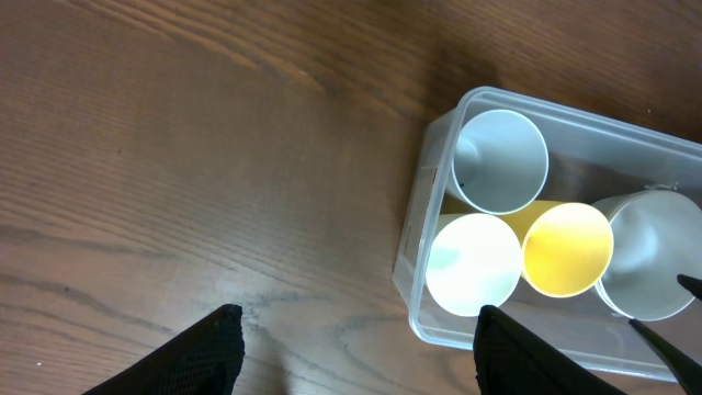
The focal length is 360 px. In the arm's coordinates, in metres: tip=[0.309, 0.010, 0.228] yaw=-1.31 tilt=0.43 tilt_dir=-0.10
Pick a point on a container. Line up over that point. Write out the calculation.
Container: pixel (612, 158)
Where the gripper would land: (312, 220)
Gap right in the image ~ 0.286 m
Gap up in the image ~ 0.061 m
Image right, in the arm's axes = (cos(yaw), sin(yaw)) = (cos(-1.31), sin(-1.31)) = (0.258, -0.966)
Image up, in the arm's axes = (-sin(yaw), cos(yaw)) = (0.966, 0.258)
Move = gap right * image right + gap up * image up = 0.286 * (0.258, -0.966) + 0.061 * (0.966, 0.258) = (0.133, -0.261) m
Target = tip + move = (0.309, 0.010) + (0.133, -0.261) = (0.442, -0.251) m
Length of the move = sqrt(0.133**2 + (-0.261)**2) = 0.293 m
Already lined up (within 0.02 m)? 0.293 >= 0.02, so no
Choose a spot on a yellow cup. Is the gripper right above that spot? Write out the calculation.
Yellow cup: pixel (562, 229)
Where the gripper would land: (312, 220)
Gap right in the image ~ 0.195 m
Gap up in the image ~ 0.000 m
Image right, in the arm's axes = (cos(yaw), sin(yaw)) = (cos(-1.31), sin(-1.31)) = (0.258, -0.966)
Image up, in the arm's axes = (-sin(yaw), cos(yaw)) = (0.966, 0.258)
Move = gap right * image right + gap up * image up = 0.195 * (0.258, -0.966) + 0.000 * (0.966, 0.258) = (0.050, -0.188) m
Target = tip + move = (0.309, 0.010) + (0.050, -0.188) = (0.359, -0.178) m
Length of the move = sqrt(0.050**2 + (-0.188)**2) = 0.195 m
Lined up (within 0.02 m)? 0.195 >= 0.02, so no
